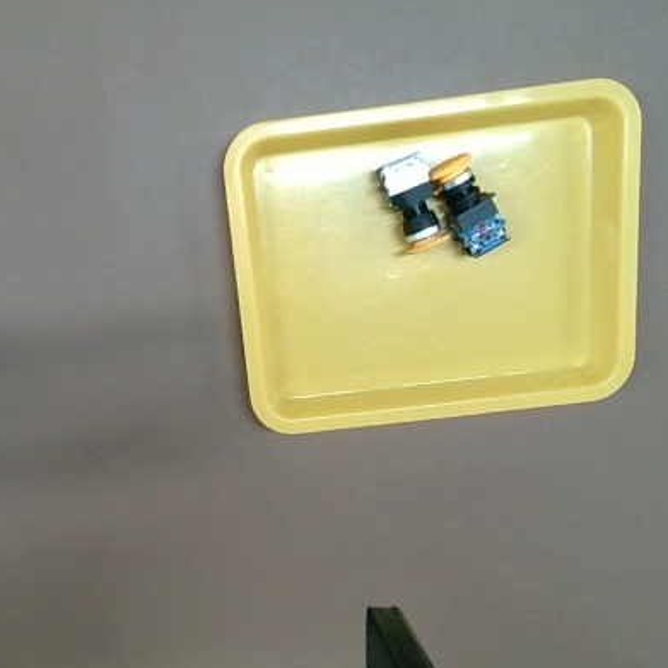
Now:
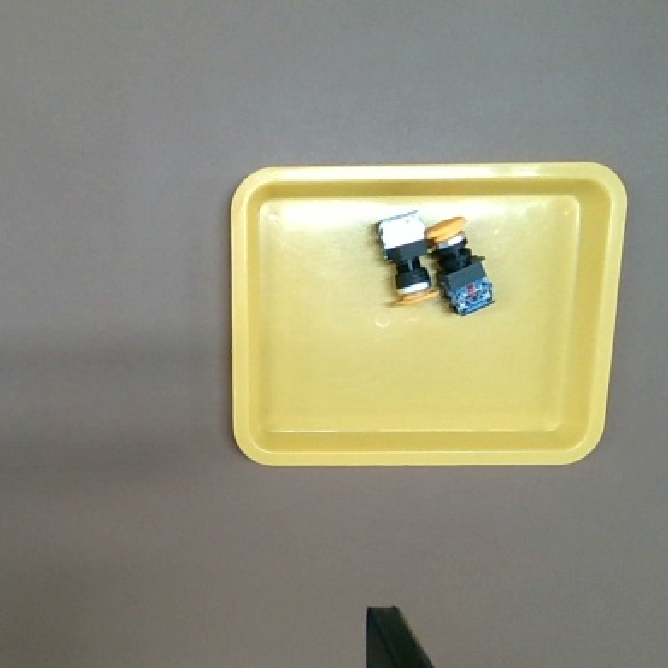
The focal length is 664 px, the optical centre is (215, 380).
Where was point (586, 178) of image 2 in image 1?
[595, 96]
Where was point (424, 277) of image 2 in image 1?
[433, 221]
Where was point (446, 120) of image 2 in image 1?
[441, 51]
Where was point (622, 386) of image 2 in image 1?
[650, 313]
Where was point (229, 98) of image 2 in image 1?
[209, 53]
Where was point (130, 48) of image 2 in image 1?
[99, 12]
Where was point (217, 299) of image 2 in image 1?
[219, 268]
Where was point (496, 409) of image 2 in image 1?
[519, 350]
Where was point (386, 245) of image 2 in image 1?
[390, 191]
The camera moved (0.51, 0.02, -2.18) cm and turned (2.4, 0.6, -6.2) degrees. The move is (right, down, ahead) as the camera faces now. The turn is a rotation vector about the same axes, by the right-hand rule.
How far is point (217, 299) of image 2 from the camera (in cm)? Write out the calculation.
Match in image 1: (219, 268)
Lens distortion: small
Corrected for the turn = (219, 268) rotated by (-2.4, -0.6, 6.2) degrees = (223, 297)
Parallax in x = 223 - 217 = 6 px, too small to triangulate
Depth by eye ~ 60.7 cm
